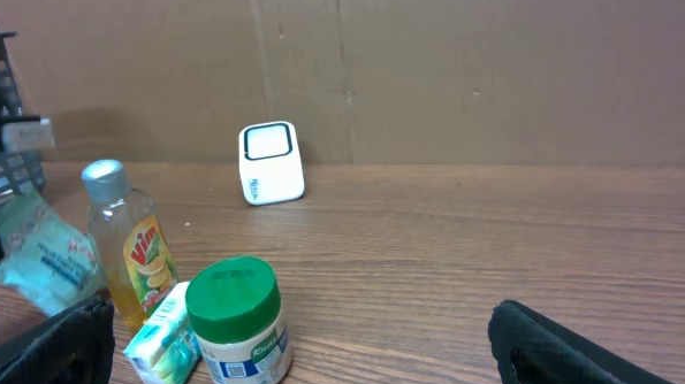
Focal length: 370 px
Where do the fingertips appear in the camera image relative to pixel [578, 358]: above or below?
Above.

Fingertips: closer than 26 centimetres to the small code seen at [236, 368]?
Yes.

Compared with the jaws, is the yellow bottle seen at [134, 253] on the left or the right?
Left.

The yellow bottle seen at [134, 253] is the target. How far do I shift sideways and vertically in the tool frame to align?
Left: 15.0 centimetres and down: 11.2 centimetres.

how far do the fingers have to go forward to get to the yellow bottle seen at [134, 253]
Approximately 18.3 centimetres.

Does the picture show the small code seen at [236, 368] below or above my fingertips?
Below.

